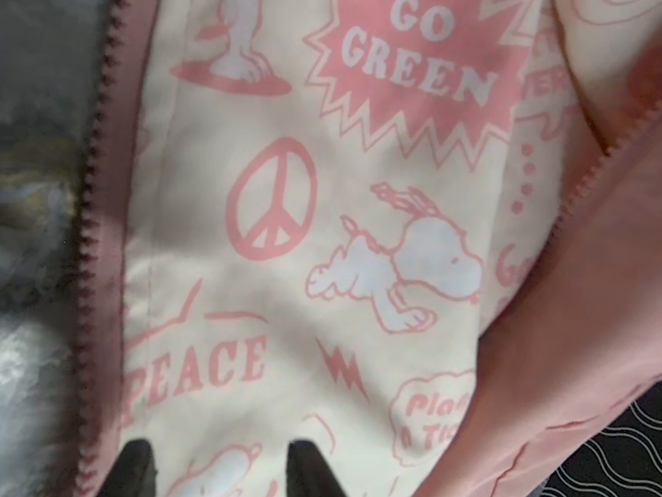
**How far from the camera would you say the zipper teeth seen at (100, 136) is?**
88 millimeters

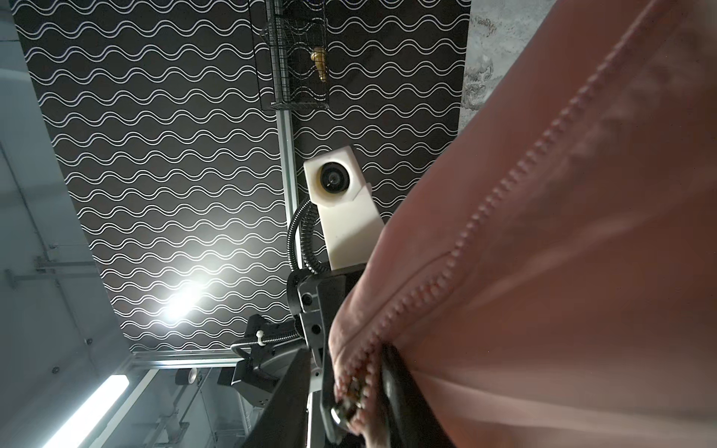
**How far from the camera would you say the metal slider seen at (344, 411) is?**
88 millimeters

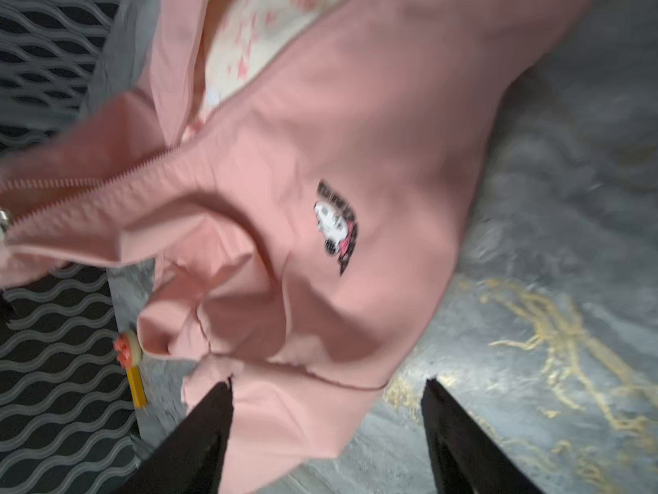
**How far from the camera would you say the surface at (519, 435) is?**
159 millimeters

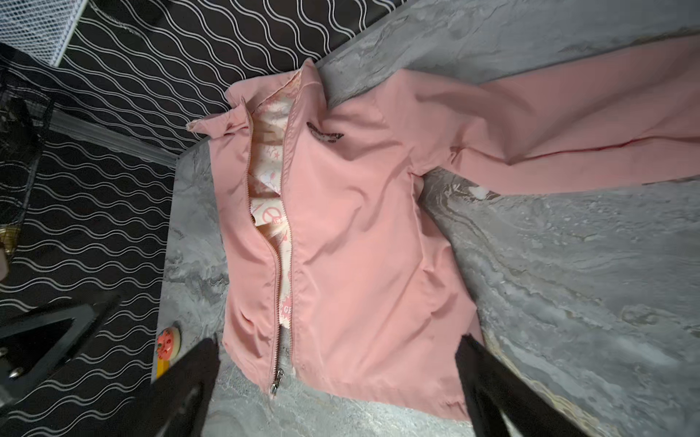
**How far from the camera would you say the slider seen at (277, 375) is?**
411 millimeters

